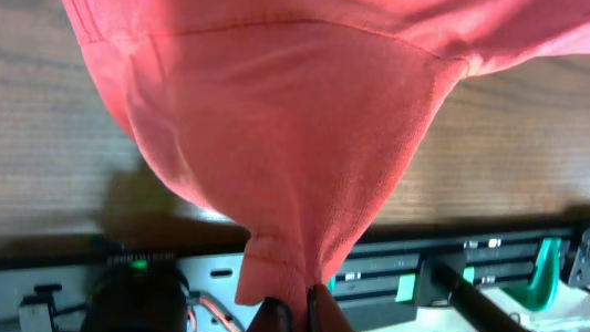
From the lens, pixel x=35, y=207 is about two hundred forty-two millimetres away.
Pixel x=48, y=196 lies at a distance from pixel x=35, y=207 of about eleven millimetres.
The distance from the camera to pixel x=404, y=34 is two hundred fifty-eight millimetres.
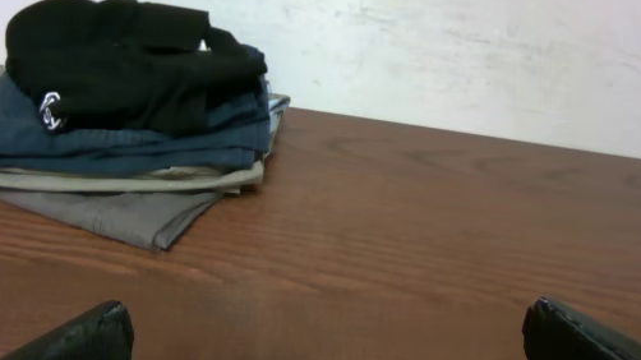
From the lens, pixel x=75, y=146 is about three hundred thirty-six millimetres away.
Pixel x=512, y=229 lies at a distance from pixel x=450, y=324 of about one hundred seventy-one millimetres.
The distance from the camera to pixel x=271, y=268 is three hundred thirty-four millimetres.
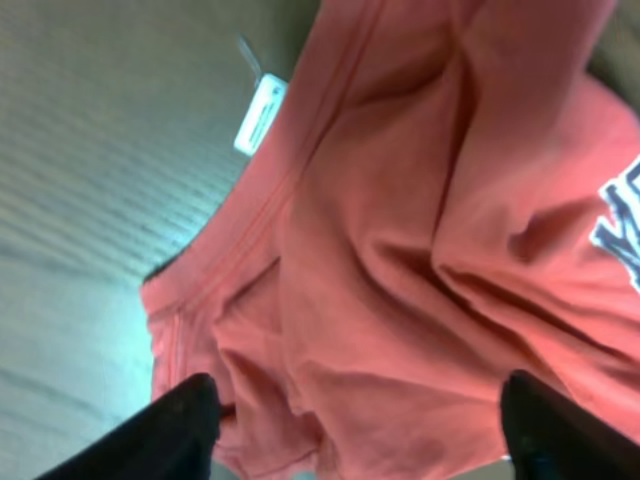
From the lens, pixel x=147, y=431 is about seventy millimetres away.
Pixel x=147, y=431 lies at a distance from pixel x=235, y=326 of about one hundred thirty-nine millimetres.
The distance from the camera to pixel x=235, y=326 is two hundred eight millimetres.
